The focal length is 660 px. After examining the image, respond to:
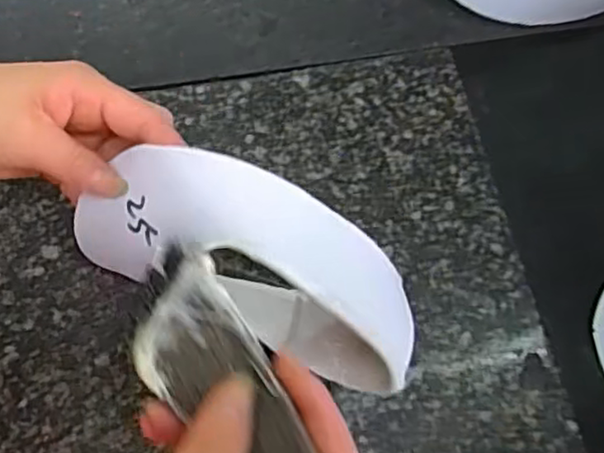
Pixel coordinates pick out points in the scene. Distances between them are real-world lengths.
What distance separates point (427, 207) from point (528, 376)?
0.358 ft

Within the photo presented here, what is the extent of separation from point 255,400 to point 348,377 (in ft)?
0.366

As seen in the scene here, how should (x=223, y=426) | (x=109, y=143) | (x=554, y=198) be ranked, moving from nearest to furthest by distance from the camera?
(x=223, y=426) < (x=109, y=143) < (x=554, y=198)

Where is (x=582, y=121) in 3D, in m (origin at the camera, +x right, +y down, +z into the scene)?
(0.176, -0.071, 0.483)

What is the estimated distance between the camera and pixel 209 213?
0.310 m

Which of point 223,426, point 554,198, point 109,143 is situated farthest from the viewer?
point 554,198

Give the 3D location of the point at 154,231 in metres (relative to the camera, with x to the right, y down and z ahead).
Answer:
(-0.072, 0.002, 0.311)

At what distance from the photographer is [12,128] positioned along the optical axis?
0.278 m

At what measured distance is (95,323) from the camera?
0.363 m

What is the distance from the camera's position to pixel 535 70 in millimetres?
481

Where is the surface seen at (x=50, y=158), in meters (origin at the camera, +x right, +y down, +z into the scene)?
(-0.118, -0.032, 0.290)

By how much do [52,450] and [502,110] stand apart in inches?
13.90

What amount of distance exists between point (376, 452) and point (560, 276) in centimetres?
16.3

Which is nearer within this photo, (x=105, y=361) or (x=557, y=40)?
(x=105, y=361)

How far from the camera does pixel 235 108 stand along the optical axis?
41.8cm

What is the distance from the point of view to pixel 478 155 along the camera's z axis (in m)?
0.447

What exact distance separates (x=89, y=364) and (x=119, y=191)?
0.107 m

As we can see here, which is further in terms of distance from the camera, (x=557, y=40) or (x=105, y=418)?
(x=557, y=40)

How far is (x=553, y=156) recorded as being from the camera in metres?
0.471

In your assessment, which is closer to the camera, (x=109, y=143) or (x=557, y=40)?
(x=109, y=143)

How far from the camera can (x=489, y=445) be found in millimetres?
401

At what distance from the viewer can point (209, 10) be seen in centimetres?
43.4

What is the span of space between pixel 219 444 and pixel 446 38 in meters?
0.329
